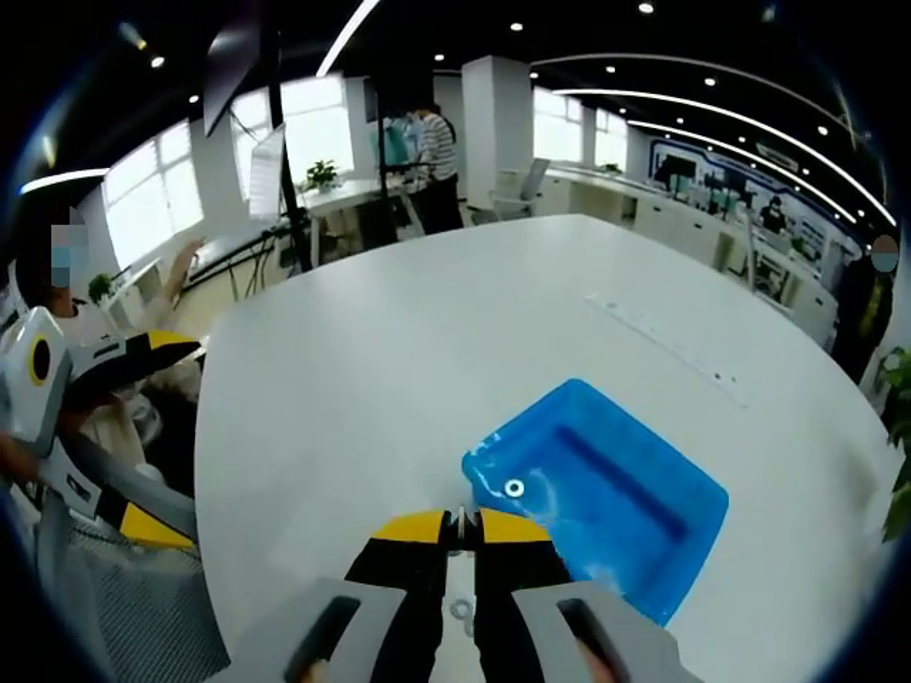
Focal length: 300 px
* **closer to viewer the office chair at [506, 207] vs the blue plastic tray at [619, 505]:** the blue plastic tray
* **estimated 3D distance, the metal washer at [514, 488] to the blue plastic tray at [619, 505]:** 88 mm
